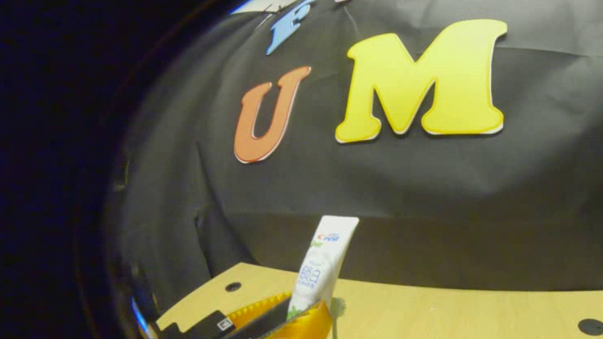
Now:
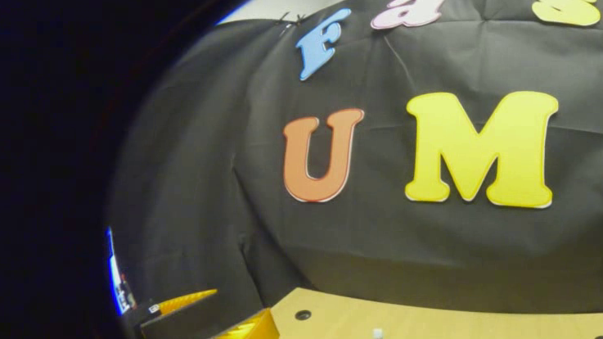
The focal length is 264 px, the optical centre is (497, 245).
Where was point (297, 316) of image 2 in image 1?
[227, 288]
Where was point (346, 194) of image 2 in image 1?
[282, 148]
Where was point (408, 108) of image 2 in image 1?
[349, 53]
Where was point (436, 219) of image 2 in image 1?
[366, 162]
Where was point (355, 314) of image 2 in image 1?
[281, 287]
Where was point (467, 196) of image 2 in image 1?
[400, 129]
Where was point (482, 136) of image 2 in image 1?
[419, 64]
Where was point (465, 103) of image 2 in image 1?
[406, 39]
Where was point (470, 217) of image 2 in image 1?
[404, 154]
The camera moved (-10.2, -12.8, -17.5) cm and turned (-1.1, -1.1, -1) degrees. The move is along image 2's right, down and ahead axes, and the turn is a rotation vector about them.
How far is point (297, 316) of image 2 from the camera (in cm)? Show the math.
Match in image 1: (227, 288)
Lens distortion: too large to triangulate
Depth ≈ 57.4 cm
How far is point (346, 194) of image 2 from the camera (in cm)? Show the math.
Match in image 1: (282, 148)
Lens distortion: too large to triangulate
Depth ≈ 61.2 cm
